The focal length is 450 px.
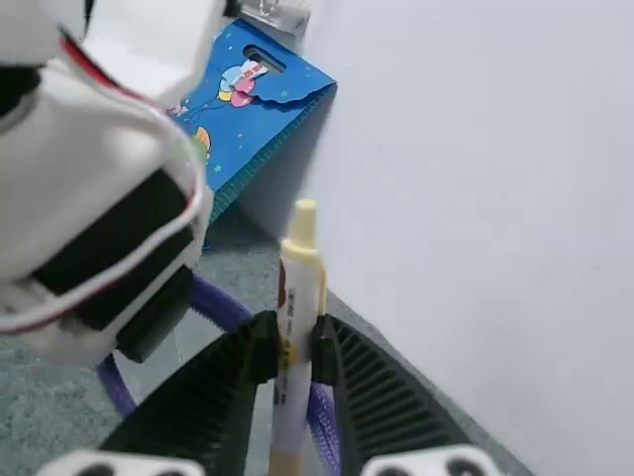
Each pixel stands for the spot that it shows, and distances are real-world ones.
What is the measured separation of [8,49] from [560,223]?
0.392 m

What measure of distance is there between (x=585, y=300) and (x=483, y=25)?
0.830 feet

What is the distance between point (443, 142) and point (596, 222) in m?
0.152

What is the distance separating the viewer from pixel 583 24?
348mm

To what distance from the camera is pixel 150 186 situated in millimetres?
84

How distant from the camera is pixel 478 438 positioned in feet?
1.341

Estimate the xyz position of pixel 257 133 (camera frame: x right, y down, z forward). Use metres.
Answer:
(-0.081, -0.121, 0.514)

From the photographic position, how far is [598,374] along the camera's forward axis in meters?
0.363

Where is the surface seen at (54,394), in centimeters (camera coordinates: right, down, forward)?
(-19.0, 10.8, 31.3)

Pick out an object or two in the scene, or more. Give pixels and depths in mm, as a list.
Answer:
- pen (298, 288): 123 mm

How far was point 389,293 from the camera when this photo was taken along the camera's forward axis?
0.489 meters

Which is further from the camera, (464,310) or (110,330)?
(464,310)

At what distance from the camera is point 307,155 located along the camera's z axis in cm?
55.4

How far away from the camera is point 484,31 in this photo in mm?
399

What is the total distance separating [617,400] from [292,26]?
50.7 cm

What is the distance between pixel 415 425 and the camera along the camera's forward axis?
3.38 inches

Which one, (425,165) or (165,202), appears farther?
(425,165)

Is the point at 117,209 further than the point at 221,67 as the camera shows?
No
